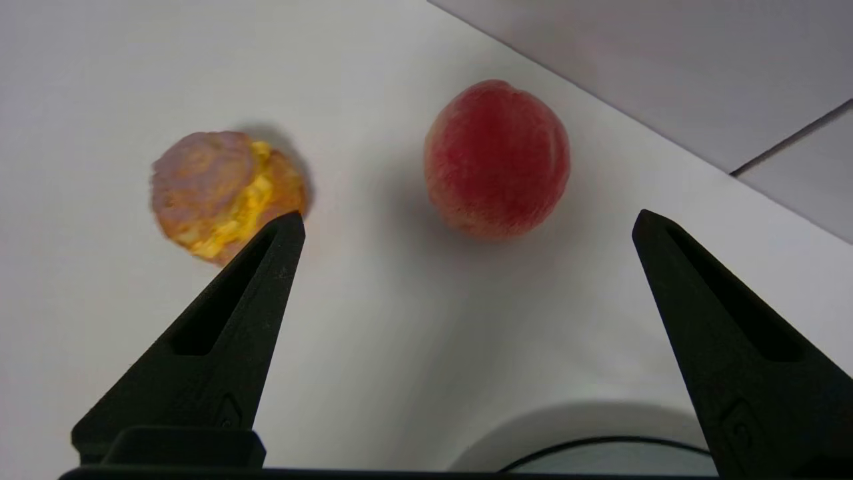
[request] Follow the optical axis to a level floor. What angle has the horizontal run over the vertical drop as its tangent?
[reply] 15°.
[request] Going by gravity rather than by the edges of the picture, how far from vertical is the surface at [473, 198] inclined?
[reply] 39°.
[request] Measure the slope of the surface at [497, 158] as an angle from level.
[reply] 27°.
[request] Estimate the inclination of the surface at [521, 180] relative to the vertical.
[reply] 51°.
